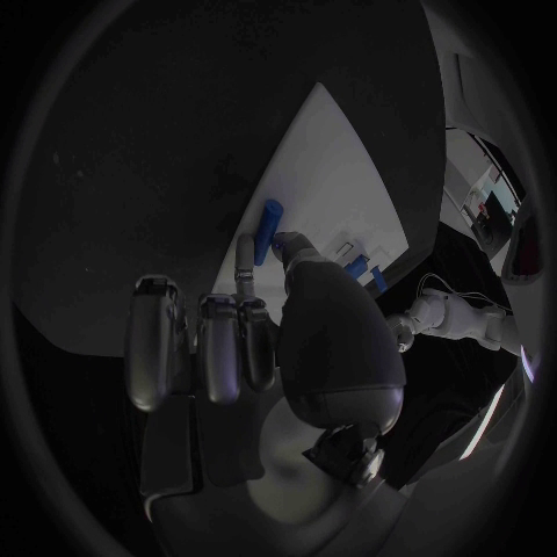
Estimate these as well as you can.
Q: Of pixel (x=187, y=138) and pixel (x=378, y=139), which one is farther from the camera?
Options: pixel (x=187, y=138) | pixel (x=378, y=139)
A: pixel (x=378, y=139)
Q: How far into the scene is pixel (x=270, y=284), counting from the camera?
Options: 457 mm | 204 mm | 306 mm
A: 204 mm
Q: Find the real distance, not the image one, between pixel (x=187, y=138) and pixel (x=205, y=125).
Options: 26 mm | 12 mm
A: 12 mm
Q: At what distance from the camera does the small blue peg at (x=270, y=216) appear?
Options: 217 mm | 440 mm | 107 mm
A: 107 mm
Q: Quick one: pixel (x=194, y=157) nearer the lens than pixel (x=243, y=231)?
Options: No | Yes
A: Yes
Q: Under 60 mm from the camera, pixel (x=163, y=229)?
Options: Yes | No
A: No
